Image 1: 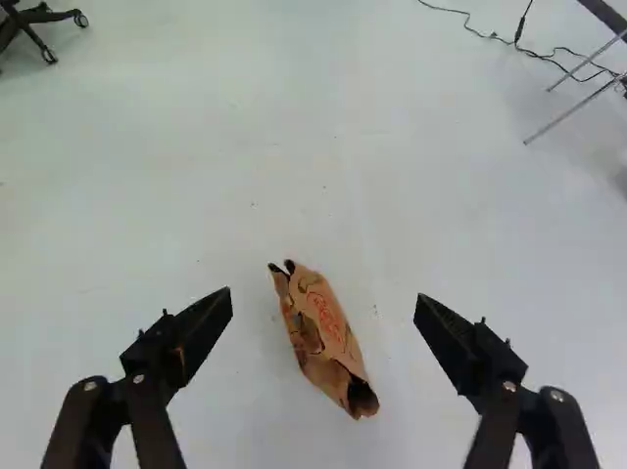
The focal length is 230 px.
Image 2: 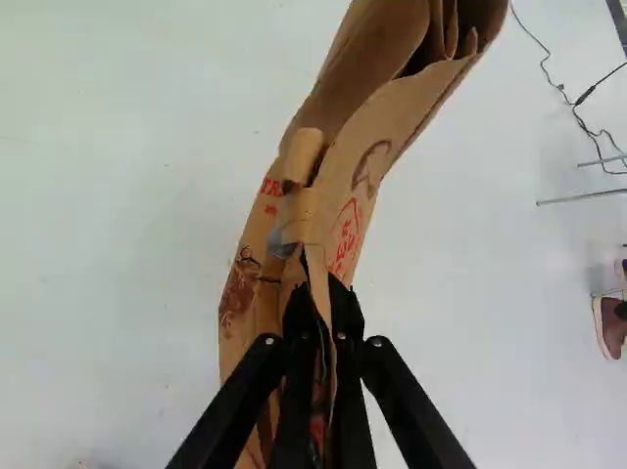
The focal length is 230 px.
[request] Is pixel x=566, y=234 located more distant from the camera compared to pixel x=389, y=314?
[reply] Yes
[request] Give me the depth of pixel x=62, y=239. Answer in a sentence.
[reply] Seen from the camera, pixel x=62, y=239 lies at a depth of 60.3 centimeters.
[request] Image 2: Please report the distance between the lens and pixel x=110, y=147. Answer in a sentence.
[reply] Relative to the camera, pixel x=110, y=147 sits at a depth of 67.7 centimeters.
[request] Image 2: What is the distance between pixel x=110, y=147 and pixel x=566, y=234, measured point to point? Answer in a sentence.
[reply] Going straight from pixel x=110, y=147 to pixel x=566, y=234 covers 192.3 centimeters.
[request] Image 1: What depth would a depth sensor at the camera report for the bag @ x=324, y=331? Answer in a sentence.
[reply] From the lens, the bag @ x=324, y=331 is about 50.4 centimeters away.
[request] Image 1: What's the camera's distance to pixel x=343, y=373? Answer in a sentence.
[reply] Pixel x=343, y=373 is at a depth of 47.2 centimeters.
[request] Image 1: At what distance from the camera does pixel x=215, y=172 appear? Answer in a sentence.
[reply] Pixel x=215, y=172 lies at roughly 103.4 centimeters from the camera.
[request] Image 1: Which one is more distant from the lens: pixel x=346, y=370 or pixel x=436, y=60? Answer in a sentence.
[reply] Between pixel x=346, y=370 and pixel x=436, y=60, the greater distance from the camera belongs to pixel x=436, y=60.
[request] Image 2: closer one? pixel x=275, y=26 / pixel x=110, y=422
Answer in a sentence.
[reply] Of the two, pixel x=275, y=26 and pixel x=110, y=422, the one nearest the camera is pixel x=110, y=422.
